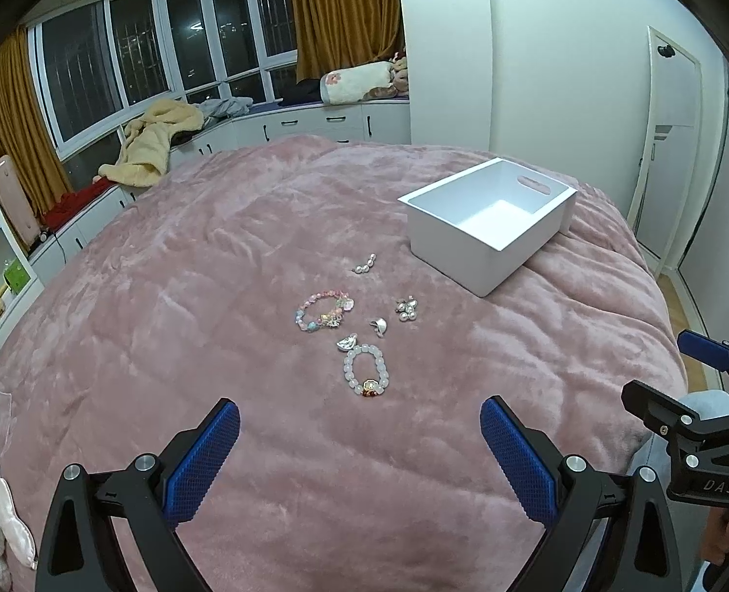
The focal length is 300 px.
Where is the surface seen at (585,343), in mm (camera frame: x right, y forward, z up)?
(288, 308, -56)

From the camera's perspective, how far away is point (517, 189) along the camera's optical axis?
538 mm

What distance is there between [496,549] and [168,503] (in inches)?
11.24

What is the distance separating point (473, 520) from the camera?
0.210 meters

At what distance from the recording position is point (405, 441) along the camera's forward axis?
0.926 ft

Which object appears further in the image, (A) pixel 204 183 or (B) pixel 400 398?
(A) pixel 204 183

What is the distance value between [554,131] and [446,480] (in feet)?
4.984

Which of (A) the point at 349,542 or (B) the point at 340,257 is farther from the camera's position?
(B) the point at 340,257

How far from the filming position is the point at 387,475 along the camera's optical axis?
0.260 metres

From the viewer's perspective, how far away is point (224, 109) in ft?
5.793

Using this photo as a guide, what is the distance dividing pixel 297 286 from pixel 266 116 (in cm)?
193.6

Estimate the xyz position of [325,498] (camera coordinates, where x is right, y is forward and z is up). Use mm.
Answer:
(-39, 250, -203)

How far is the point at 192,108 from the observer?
1.672 m

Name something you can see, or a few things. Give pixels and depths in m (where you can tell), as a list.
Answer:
- pink blanket [208, 283]: 0.465 m
- pastel bead bracelet [324, 311]
- yellow robe [152, 142]: 1.401 m
- door [672, 142]
- white bead bracelet [365, 372]
- short pearl strand [364, 265]

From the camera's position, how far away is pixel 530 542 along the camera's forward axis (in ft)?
0.586

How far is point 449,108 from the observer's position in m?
1.132

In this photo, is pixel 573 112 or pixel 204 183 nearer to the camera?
pixel 204 183

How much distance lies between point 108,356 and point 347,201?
1.847 feet
